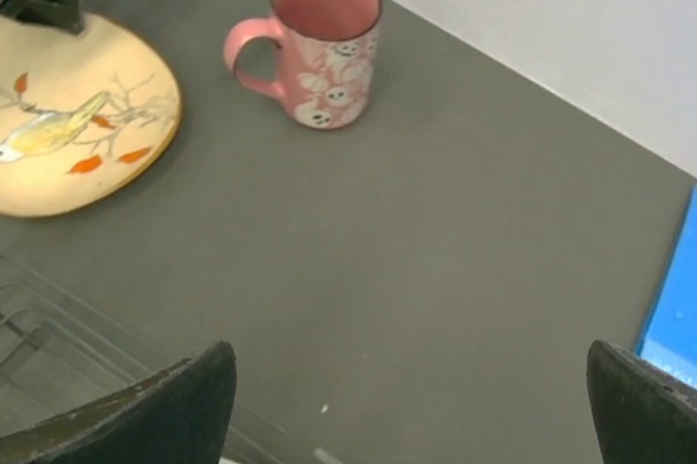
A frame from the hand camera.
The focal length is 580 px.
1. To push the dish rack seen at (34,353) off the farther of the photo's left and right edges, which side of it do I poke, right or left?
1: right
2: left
2
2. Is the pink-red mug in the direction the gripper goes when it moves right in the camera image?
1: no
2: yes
1
